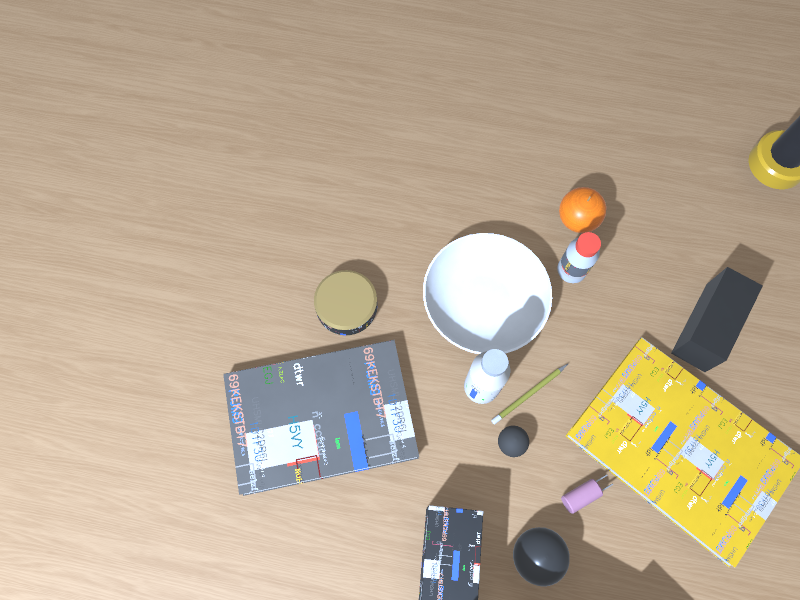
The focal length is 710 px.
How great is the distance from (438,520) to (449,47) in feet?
2.372

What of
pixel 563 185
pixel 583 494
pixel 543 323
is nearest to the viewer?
pixel 583 494

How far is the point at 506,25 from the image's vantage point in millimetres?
1136

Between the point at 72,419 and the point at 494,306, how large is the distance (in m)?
0.582

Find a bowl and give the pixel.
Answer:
(487, 293)

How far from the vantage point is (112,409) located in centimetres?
93.5

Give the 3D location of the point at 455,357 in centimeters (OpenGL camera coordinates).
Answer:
(7.5, -7.8, -96.0)

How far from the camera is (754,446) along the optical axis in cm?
90.6

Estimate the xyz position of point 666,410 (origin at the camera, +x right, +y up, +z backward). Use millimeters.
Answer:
(347, -144, -921)

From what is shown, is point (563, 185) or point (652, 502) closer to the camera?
point (652, 502)

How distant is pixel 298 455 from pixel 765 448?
0.596m

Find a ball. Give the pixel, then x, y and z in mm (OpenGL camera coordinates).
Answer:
(513,441), at (142, -177, -885)

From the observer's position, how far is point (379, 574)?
2.858 feet

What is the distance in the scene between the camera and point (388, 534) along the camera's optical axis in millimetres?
886

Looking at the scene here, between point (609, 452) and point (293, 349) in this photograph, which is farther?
point (293, 349)

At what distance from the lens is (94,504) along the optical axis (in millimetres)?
896

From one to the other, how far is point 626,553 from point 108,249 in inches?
31.78

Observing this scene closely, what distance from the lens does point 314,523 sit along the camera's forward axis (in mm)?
890

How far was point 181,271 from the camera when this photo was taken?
3.274 feet
